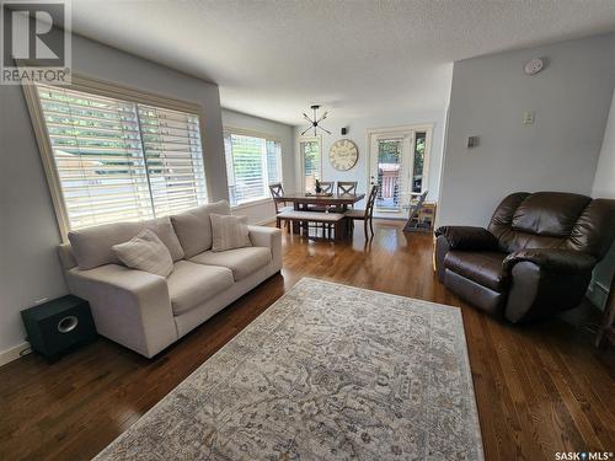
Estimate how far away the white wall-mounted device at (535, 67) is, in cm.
253.7
